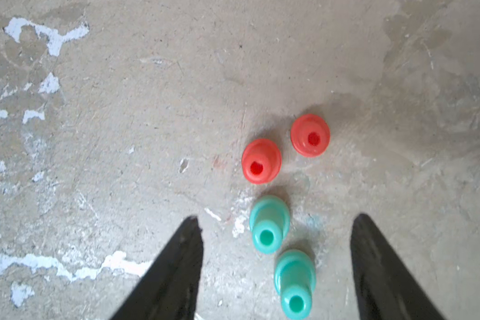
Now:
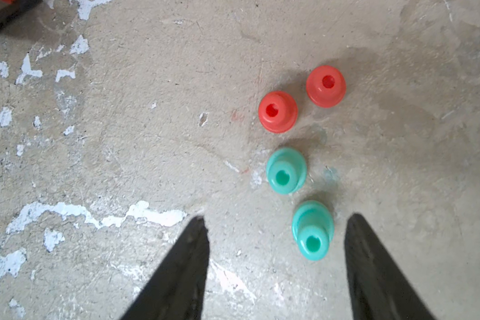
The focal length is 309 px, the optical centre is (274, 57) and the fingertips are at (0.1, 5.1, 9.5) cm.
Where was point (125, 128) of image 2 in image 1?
[100, 174]
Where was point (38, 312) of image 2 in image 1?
out of view
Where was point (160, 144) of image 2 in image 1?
[138, 192]
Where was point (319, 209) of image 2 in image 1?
[301, 261]
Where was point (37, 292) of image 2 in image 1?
out of view
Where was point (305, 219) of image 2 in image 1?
[288, 275]
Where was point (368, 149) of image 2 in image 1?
[350, 197]
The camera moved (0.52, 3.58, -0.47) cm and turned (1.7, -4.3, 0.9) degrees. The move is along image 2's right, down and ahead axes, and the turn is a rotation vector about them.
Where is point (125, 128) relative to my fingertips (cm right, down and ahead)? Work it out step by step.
In image 1: (100, 174)
Lens distortion: small
Corrected for the turn = (100, 174) rotated by (-1.7, 4.3, -0.9) degrees = (129, 182)
Shift in y = 182 − 128 = 54 px
Pixels from centre = 182 − 57 = 125 px
Depth = (focal length × move down − pixels from centre × move ahead) ÷ shift = (309 × 3.58 − 125 × (-0.47)) ÷ 54 = (1106.22 − (-58.75)) ÷ 54 = 1164.97 ÷ 54 = 21.6 cm
Right of the camera ≈ -10.5 cm
Down from the camera ≈ 4.6 cm
From the fingertips = (right, down, depth) − fingertips = (-10.5, 4.6, 21.6) − (0.1, 5.1, 9.5) = (-10.6, -0.5, 12.1) cm
Between the fingers? no
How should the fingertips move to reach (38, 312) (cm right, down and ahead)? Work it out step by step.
In image 1: out of view, so can't triangulate
Estimated depth ≈ 20.7 cm
Right of the camera ≈ -15.9 cm
Down from the camera ≈ 16.0 cm
From the fingertips = (right, down, depth) − fingertips = (-15.9, 16.0, 20.7) − (0.1, 5.1, 9.5) = (-16.0, 10.9, 11.2) cm
Between the fingers? no
